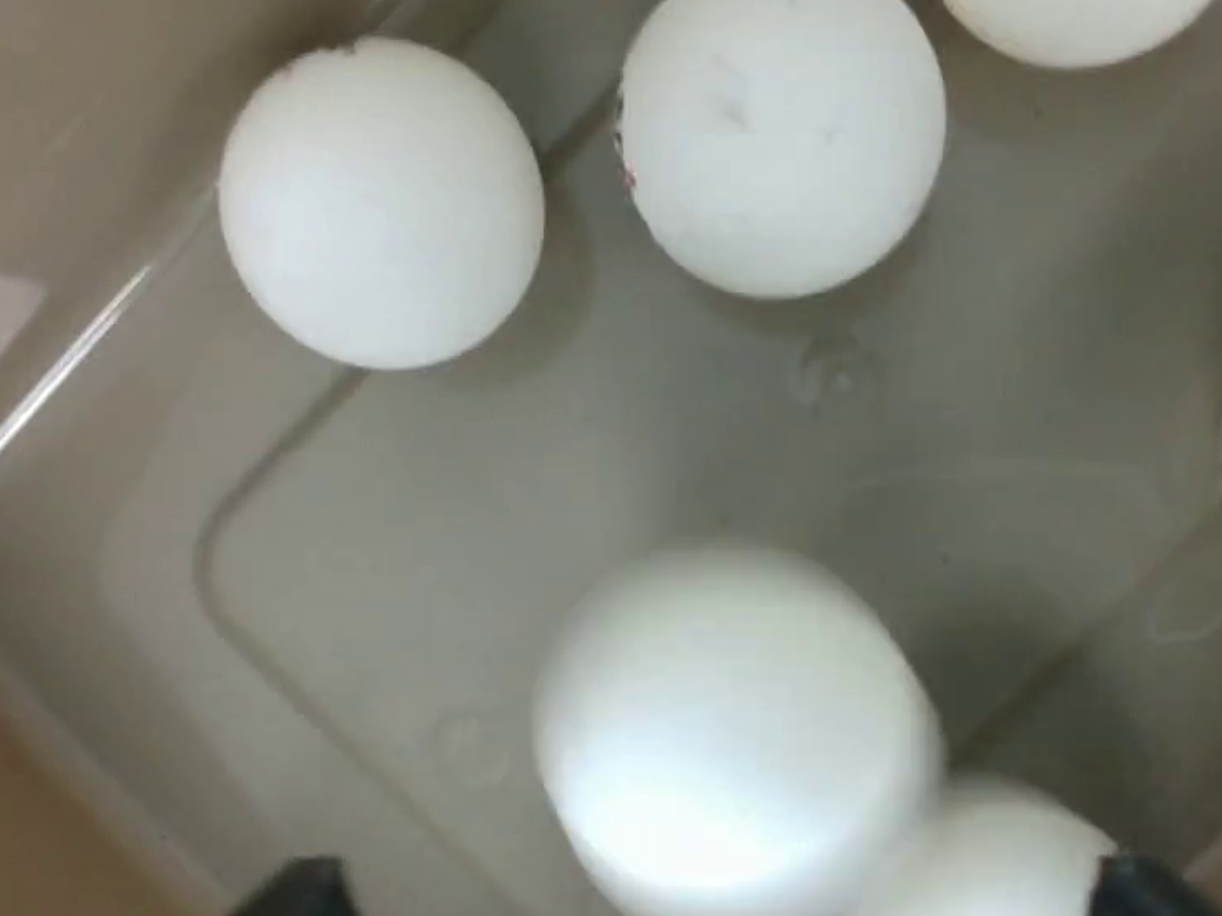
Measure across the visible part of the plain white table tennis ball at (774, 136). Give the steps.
Real size ≈ 3.8 cm
Endpoints: (619, 136), (945, 136)
Size in pixels = 945 − 619 = 326 px
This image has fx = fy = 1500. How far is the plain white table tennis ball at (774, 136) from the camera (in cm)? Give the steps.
Distance = focal length × real size ÷ size in pixels = 1500 × 3.8 ÷ 326 = 17.5 cm
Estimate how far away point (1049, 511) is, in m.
0.201
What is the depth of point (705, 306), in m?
0.207
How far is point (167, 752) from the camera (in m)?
0.222
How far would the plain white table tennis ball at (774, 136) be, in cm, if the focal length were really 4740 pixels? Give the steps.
Distance = focal length × real size ÷ size in pixels = 4740 × 3.8 ÷ 326 = 55.3 cm
